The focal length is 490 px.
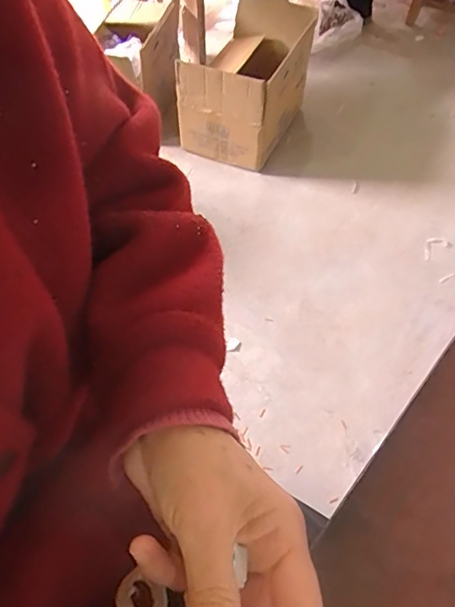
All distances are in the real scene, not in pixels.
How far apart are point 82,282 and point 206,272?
0.071 metres

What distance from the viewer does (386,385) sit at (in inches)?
45.13

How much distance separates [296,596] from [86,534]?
165 millimetres

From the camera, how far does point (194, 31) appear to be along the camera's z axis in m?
1.726

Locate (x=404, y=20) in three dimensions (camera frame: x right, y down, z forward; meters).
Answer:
(0.712, -1.140, 2.017)

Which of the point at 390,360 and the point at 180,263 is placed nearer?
the point at 180,263

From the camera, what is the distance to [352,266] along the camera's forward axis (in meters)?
1.323

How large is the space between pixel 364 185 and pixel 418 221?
20.7 centimetres

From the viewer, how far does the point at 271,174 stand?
1558 mm

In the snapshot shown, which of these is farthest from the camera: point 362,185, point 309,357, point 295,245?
point 362,185

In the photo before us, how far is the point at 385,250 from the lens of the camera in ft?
4.450

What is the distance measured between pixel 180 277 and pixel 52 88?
0.374ft

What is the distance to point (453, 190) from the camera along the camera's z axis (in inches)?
59.24

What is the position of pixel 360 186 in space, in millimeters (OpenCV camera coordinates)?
(410, -361, 1528)

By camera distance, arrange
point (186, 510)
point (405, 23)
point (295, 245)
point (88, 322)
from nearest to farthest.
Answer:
point (186, 510), point (88, 322), point (295, 245), point (405, 23)

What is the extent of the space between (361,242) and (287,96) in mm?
523

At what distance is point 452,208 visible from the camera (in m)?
1.486

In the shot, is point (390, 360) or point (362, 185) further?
point (362, 185)

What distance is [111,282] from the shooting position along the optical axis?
0.917 feet

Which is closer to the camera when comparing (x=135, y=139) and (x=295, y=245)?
(x=135, y=139)

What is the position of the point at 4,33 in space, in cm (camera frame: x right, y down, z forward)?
(-9.1, -11.0, 20.0)

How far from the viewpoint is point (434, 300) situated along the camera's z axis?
1.313 metres

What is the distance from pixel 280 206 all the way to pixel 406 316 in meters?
0.487
